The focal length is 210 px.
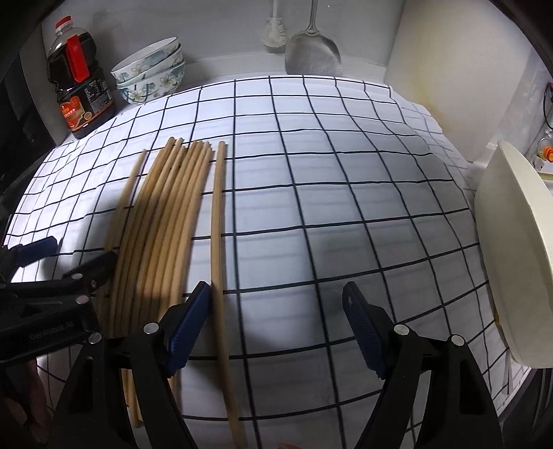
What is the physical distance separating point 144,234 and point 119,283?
41 mm

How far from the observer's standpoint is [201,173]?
16.5cm

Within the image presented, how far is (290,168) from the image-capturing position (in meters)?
0.173

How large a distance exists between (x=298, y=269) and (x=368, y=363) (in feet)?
0.240

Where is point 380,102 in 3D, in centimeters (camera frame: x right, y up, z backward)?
(15.0, 19.4, -23.8)

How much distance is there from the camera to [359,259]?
0.134 metres

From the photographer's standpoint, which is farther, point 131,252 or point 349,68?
point 349,68

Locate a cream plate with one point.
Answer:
[512,259]

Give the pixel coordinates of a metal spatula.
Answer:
(313, 52)

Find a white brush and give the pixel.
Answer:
[275,35]

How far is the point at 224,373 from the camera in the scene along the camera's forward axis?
0.313 ft

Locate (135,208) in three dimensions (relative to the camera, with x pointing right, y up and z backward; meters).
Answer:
(-0.119, 0.023, -0.147)

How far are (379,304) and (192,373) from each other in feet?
0.395

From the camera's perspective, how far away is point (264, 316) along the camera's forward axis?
0.115 meters

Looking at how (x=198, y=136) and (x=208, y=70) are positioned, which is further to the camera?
(x=208, y=70)

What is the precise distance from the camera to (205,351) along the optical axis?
102 mm

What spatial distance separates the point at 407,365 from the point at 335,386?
6.1cm

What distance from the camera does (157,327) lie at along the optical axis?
0.227 feet

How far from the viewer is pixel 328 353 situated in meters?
0.104

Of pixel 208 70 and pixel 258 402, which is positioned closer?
pixel 258 402
